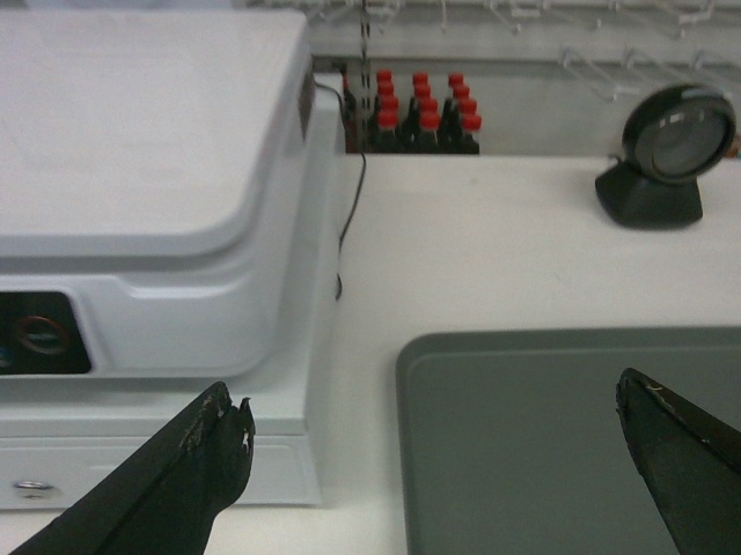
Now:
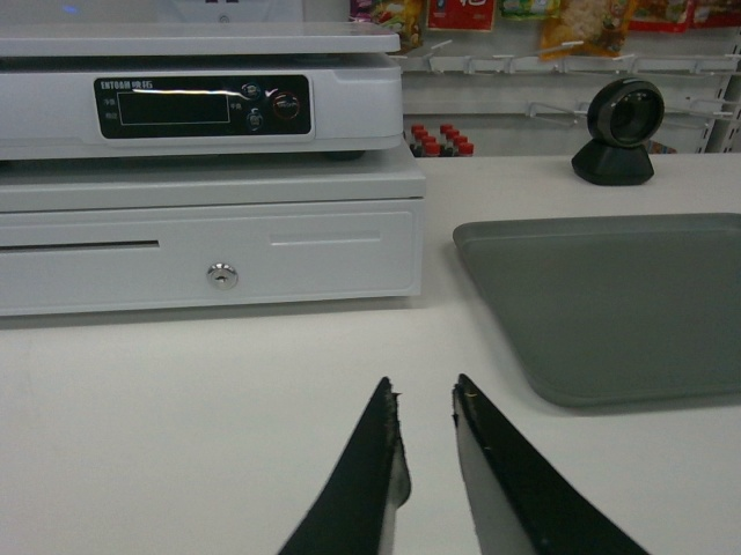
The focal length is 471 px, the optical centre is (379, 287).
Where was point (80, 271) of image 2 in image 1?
out of view
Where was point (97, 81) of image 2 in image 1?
out of view
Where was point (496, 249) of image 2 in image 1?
[455, 380]
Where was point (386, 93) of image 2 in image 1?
[220, 307]
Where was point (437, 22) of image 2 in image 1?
out of view
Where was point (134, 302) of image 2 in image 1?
out of view
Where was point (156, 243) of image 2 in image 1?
out of view
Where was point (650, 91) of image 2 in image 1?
[719, 110]
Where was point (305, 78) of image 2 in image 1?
[64, 295]
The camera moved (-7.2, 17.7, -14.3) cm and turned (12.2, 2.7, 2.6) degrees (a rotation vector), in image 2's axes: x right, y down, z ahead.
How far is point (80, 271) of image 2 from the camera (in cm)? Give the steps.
Same point in image 1: out of view, so can't triangulate
Depth by eye: about 33.7 cm
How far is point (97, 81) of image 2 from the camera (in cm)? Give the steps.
Same point in image 1: out of view, so can't triangulate
Depth by eye: about 28.6 cm
